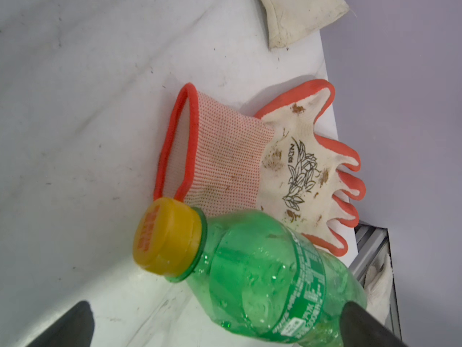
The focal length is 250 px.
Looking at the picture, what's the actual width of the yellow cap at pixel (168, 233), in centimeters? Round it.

3 cm

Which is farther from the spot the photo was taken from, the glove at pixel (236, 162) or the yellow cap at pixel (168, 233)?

the glove

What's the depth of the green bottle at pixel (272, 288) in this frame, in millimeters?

111 mm

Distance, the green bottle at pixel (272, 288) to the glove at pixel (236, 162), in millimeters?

70 mm

